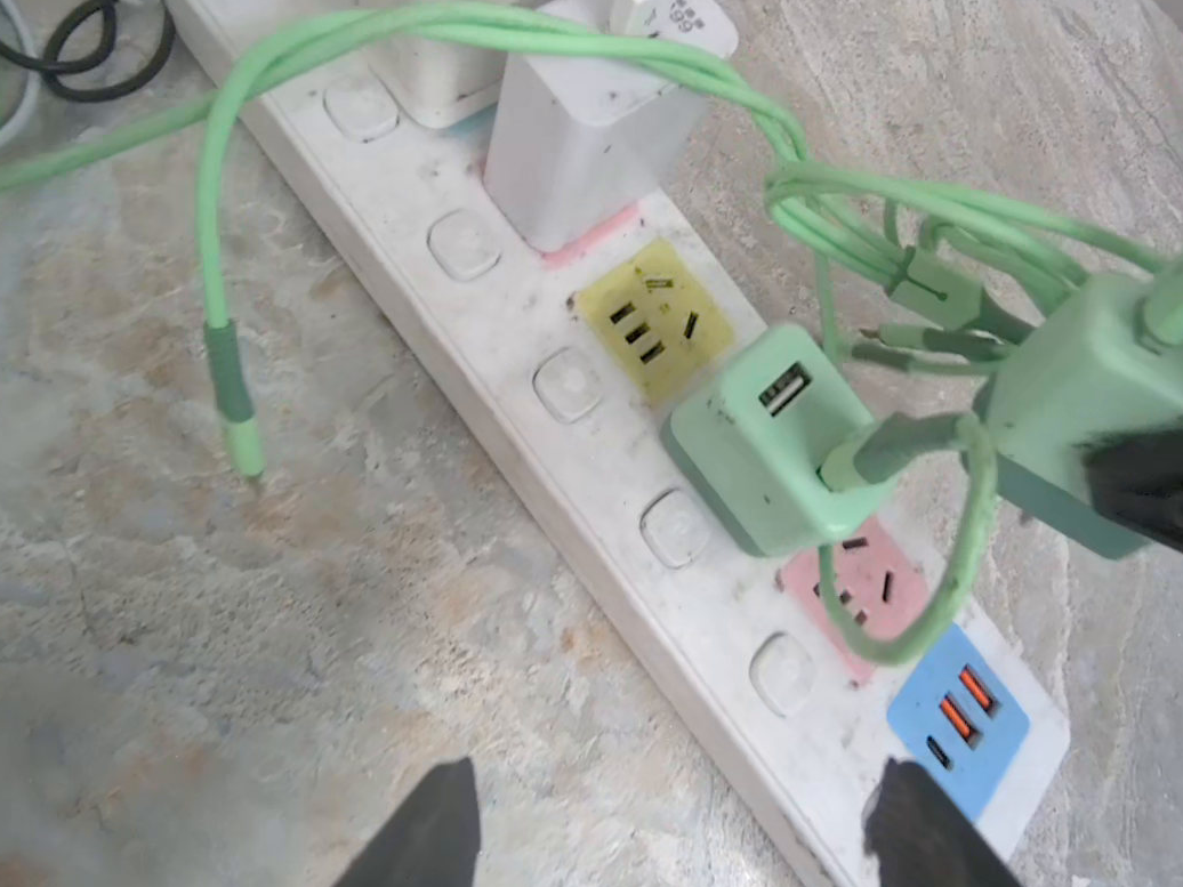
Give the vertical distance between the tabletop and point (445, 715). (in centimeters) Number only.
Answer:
0.0
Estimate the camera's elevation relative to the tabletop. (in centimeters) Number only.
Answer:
20.9
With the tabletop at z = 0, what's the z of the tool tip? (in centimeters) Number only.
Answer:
11.0
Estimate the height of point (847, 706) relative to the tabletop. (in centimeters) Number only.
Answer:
3.1
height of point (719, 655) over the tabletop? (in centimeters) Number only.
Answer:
3.1
